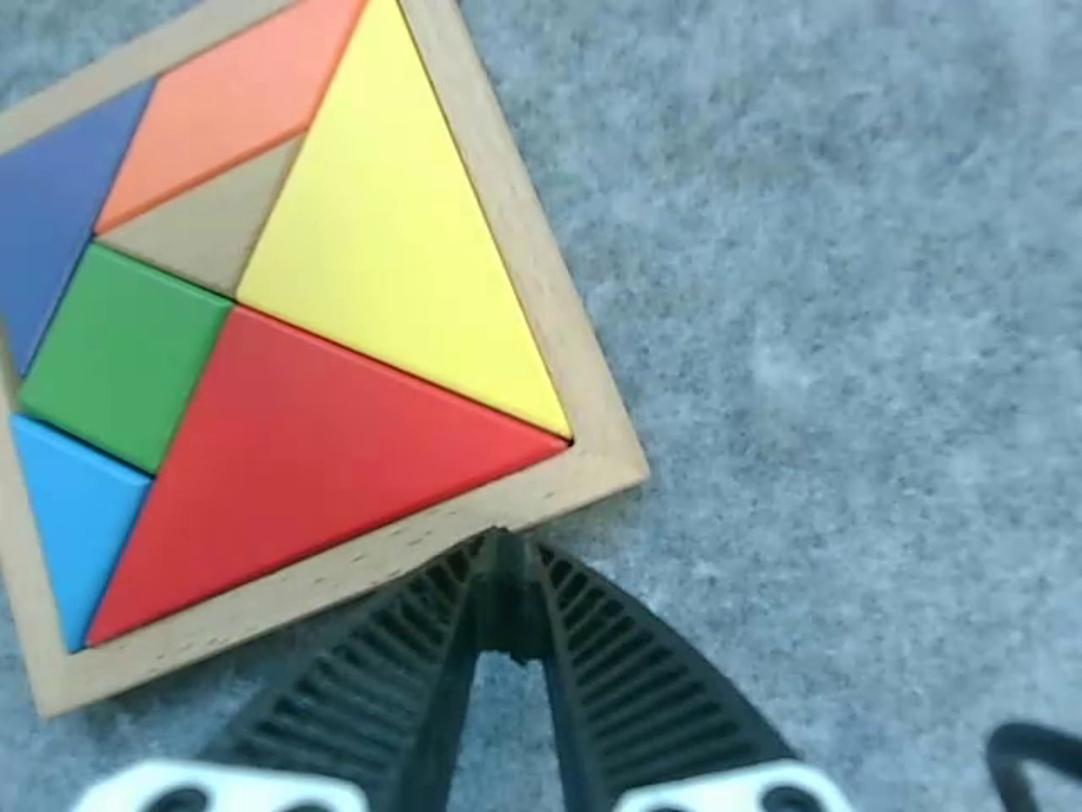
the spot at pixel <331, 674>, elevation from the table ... 49 mm.
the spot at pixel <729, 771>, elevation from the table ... 53 mm.
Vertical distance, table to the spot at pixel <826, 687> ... 0 mm.
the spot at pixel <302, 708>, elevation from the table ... 54 mm.
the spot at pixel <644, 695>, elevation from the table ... 44 mm.
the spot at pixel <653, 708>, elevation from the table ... 46 mm.
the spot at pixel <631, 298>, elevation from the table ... 0 mm.
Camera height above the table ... 136 mm.
